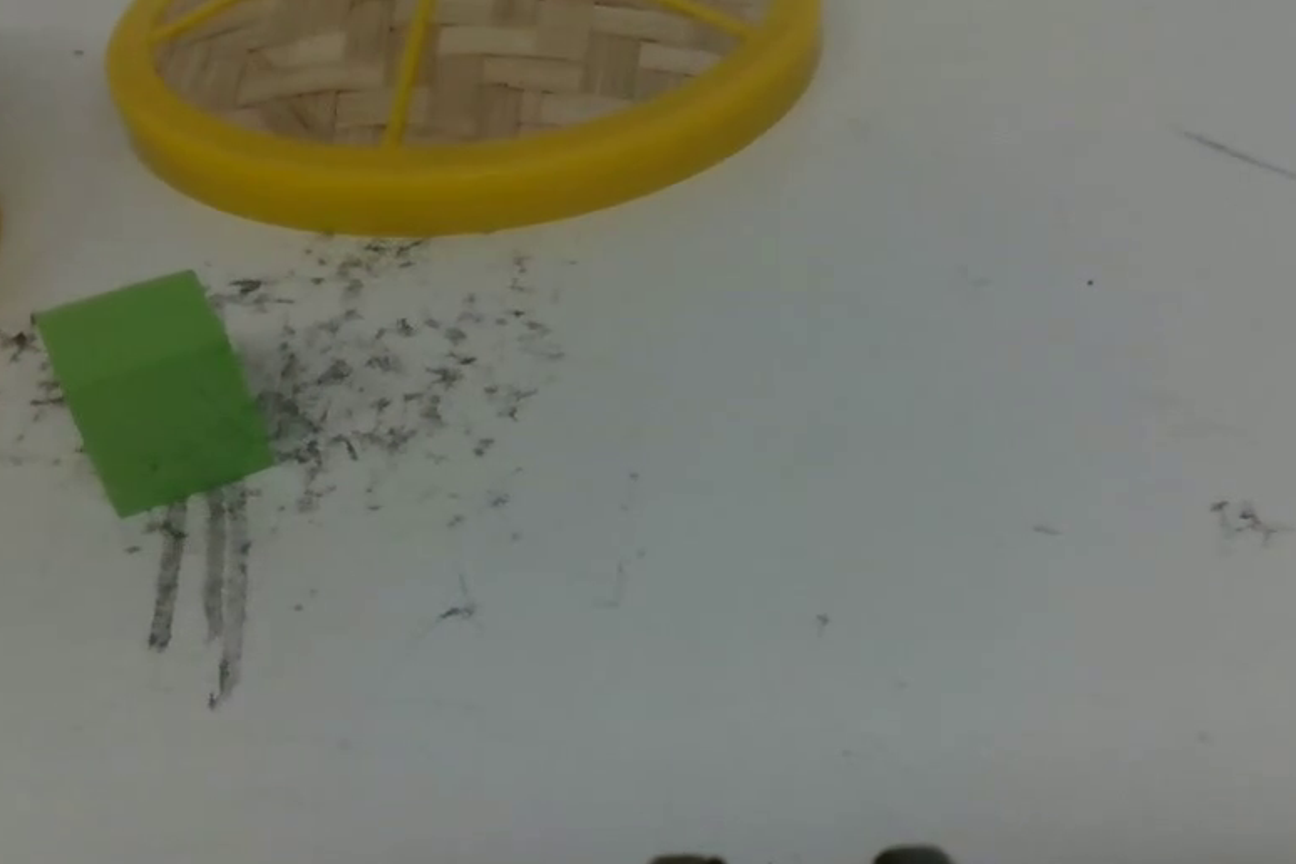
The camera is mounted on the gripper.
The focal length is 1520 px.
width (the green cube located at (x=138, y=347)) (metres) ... 0.032
